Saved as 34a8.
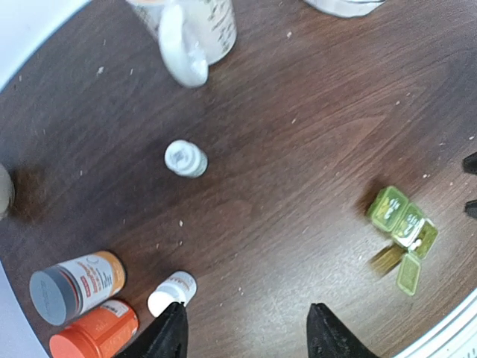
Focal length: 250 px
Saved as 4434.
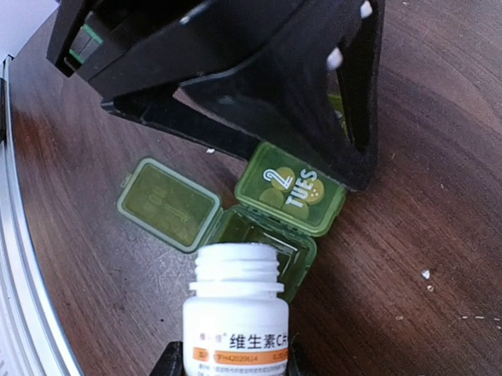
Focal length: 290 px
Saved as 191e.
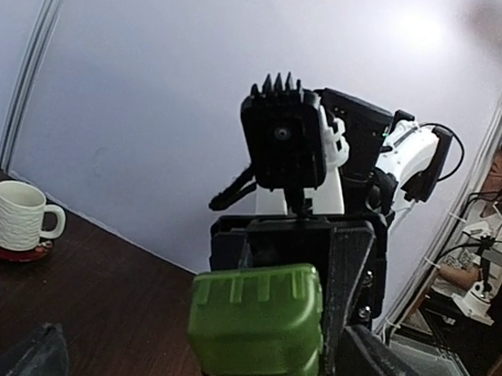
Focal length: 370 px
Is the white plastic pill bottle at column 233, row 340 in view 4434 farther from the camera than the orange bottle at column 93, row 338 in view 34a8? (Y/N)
N.
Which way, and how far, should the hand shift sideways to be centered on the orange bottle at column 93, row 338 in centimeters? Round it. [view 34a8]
14 cm to the left.
